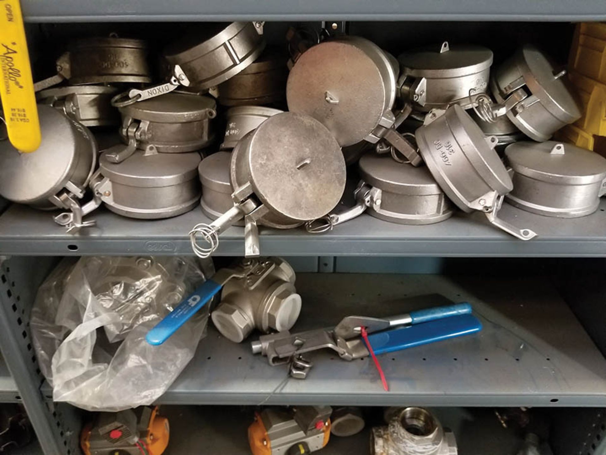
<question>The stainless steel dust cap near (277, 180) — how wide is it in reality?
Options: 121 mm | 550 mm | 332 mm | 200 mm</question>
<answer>121 mm</answer>
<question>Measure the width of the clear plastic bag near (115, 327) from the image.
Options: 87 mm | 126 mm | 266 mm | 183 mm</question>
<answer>266 mm</answer>
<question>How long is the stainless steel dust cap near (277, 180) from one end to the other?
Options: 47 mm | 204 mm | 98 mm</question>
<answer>204 mm</answer>
